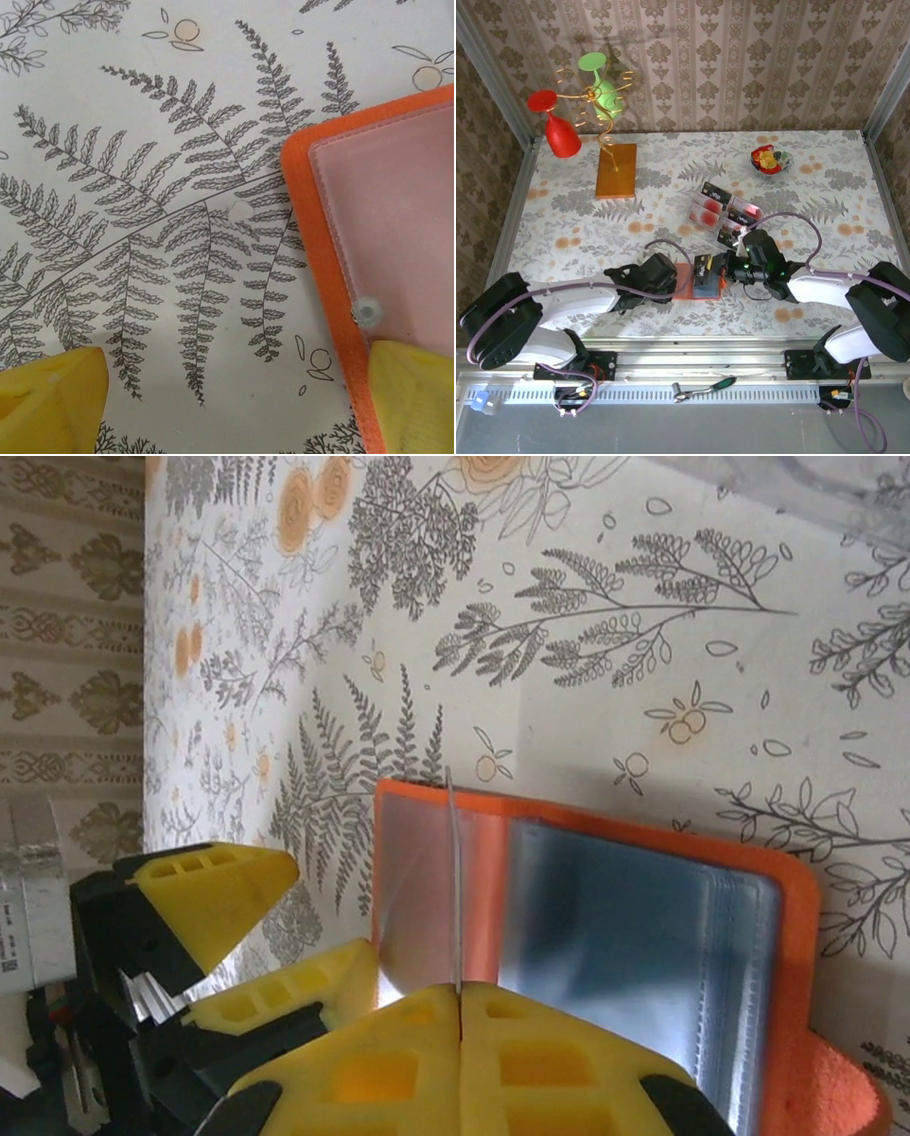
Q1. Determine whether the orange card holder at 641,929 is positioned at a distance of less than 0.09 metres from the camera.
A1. No.

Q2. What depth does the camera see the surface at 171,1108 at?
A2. 0.153 metres.

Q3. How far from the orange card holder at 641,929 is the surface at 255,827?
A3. 0.255 metres.

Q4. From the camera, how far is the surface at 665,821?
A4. 0.129 metres.

